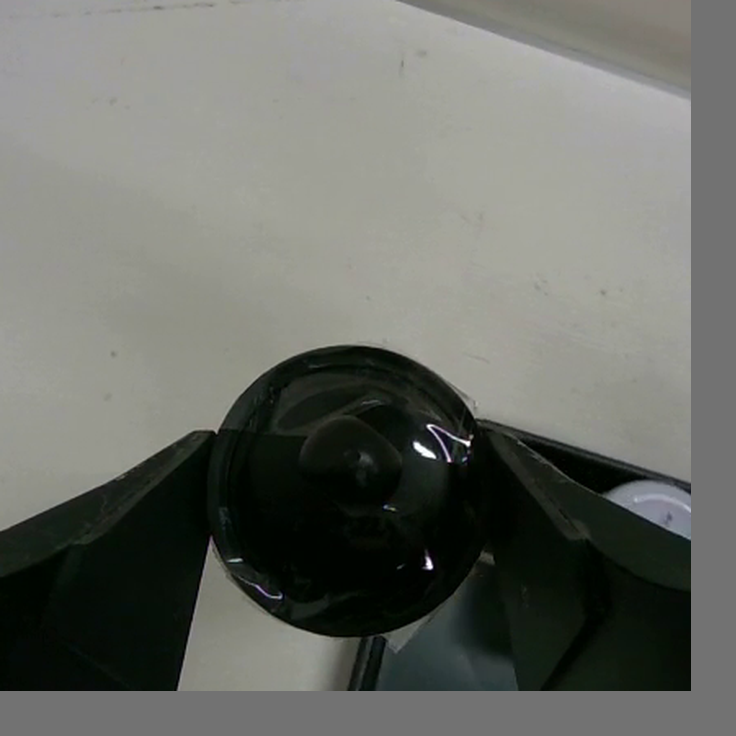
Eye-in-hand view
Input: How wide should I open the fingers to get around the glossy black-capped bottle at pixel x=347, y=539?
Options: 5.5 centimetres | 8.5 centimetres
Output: 5.5 centimetres
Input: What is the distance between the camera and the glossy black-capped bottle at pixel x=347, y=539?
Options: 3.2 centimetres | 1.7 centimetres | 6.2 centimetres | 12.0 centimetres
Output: 12.0 centimetres
